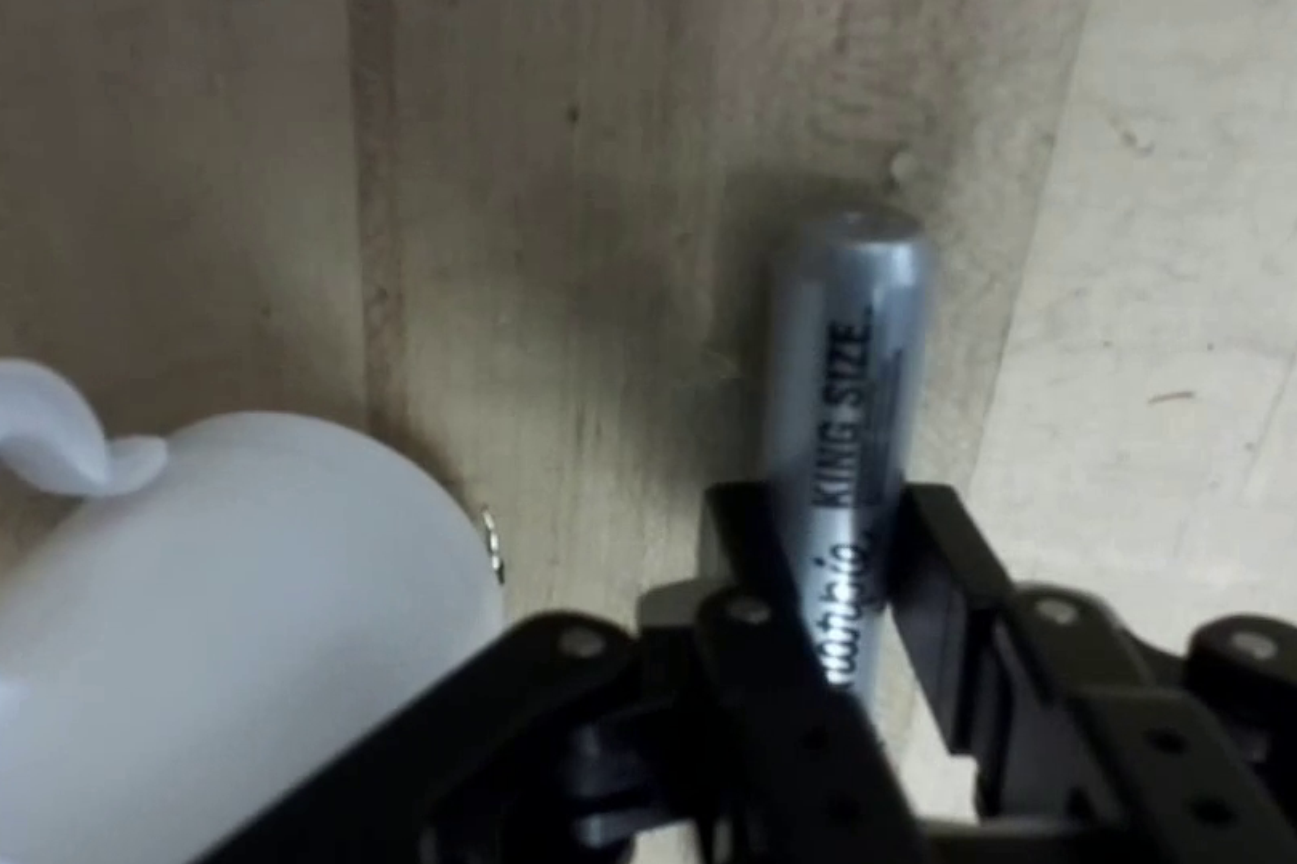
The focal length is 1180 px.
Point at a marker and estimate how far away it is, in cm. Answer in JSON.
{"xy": [848, 379], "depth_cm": 15.2}
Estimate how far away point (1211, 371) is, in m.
0.17
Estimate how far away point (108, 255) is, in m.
0.16
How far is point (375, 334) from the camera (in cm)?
17.0
